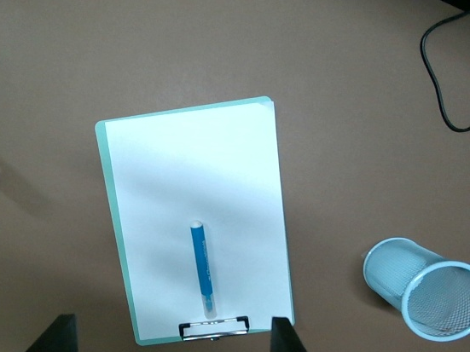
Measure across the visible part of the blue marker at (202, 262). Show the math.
True span ≈ 13.7 cm
Opposite edges: (195, 220), (211, 318)
Span in pixels = √((211 - 195)² + (318 - 220)²) = 99 px
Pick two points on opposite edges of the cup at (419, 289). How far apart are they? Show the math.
True span ≈ 8.2 cm
Opposite edges: (406, 322), (434, 253)
Span in pixels = √((434 - 406)² + (322 - 253)²) = 74 px
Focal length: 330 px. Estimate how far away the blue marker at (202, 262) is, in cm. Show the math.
Distance from the camera = focal length × true span / span in pixels = 330 × 13.7 / 99 = 45.7 cm
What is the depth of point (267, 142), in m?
0.410
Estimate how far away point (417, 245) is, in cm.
40.4
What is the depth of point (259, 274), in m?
0.437
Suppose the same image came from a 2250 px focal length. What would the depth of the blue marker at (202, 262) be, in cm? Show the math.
Distance from the camera = focal length × true span / span in pixels = 2250 × 13.7 / 99 = 311.4 cm
